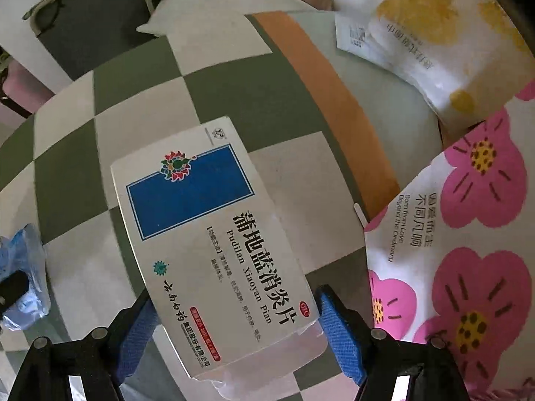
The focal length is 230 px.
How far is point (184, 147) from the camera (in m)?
0.117
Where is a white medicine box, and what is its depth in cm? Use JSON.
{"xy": [211, 245], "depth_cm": 10.5}
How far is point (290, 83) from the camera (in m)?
0.176
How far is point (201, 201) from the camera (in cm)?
10.9
